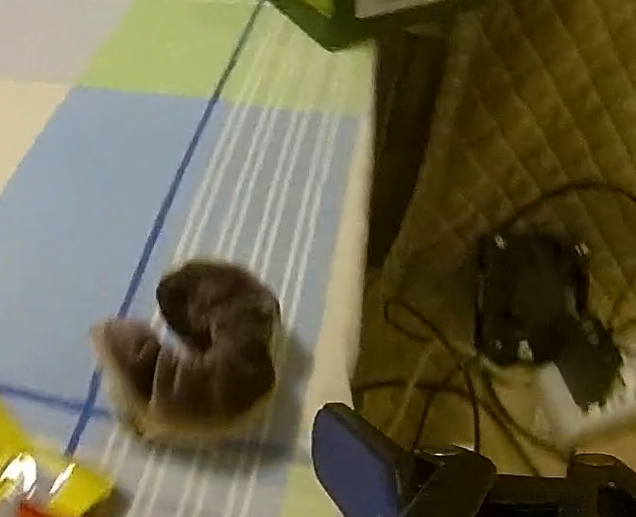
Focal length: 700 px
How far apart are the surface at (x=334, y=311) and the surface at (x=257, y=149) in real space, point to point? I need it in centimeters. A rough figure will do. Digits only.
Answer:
9
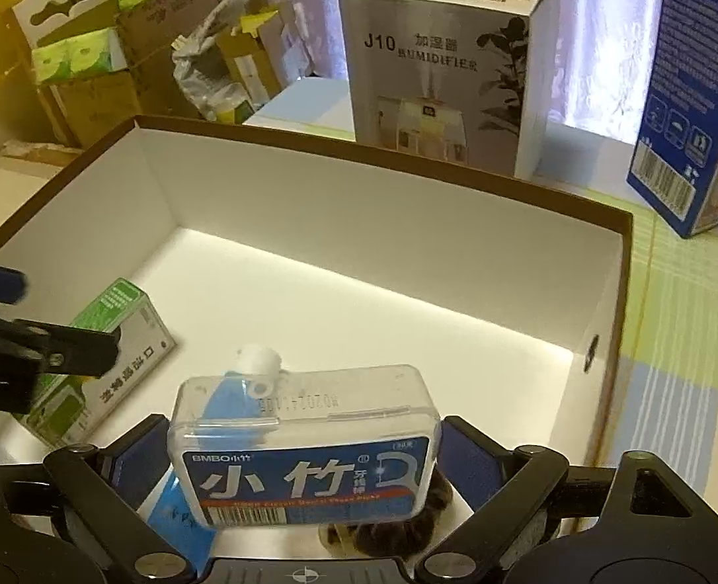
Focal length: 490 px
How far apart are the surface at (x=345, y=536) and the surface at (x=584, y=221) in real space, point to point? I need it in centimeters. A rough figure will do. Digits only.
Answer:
19
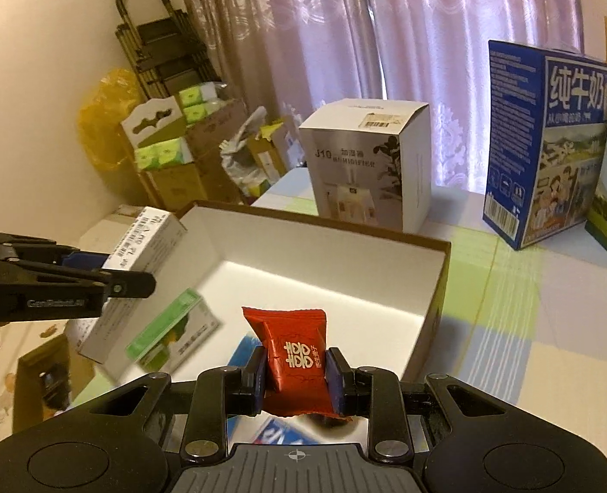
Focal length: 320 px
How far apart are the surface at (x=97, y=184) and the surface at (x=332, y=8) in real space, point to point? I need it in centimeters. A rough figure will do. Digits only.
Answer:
140
